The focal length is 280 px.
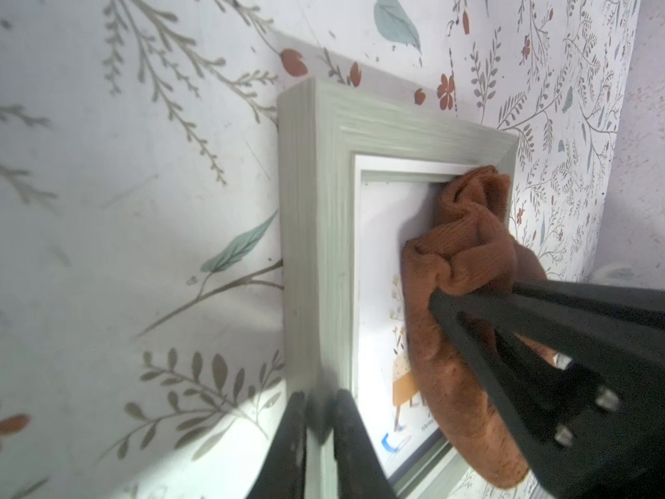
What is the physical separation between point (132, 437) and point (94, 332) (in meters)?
0.031

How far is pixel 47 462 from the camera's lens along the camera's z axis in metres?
0.066

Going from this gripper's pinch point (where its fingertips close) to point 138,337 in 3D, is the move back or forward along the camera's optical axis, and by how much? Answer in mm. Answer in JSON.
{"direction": "back", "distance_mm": 22}

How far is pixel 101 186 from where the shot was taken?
6.5 cm

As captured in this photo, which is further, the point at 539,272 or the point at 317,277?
the point at 539,272

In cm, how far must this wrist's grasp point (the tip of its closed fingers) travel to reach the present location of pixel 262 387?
2.3

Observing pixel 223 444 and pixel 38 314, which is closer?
pixel 38 314

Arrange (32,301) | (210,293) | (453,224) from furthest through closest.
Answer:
(453,224)
(210,293)
(32,301)

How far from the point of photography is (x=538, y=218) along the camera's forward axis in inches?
10.45

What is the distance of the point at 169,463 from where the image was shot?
0.083m

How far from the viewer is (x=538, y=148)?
0.238 meters

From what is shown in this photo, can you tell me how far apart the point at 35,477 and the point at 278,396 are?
0.063m

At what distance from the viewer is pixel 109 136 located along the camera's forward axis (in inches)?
2.53

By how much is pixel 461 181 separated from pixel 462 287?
0.156 ft

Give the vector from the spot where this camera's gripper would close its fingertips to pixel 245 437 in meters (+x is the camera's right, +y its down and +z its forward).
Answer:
(-0.028, 0.012, 0.001)

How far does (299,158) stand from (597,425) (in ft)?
0.387

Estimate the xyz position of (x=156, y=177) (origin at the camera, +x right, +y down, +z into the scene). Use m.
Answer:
(-0.045, -0.017, 0.071)

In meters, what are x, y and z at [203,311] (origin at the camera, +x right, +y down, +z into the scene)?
(-0.038, 0.017, 0.083)

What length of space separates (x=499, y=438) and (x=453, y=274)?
3.48 inches

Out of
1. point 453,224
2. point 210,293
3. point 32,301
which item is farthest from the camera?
point 453,224

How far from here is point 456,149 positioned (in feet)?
0.420

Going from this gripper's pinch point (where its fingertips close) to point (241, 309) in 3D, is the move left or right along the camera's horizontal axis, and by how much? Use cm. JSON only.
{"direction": "left", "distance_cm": 2.8}

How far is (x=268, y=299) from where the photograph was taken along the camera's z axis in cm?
9.5

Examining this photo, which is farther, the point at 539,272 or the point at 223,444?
the point at 539,272

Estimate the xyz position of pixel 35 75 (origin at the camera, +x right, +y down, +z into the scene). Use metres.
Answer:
(-0.061, -0.034, 0.056)

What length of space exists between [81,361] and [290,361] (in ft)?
0.189

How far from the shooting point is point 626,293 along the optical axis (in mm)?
109
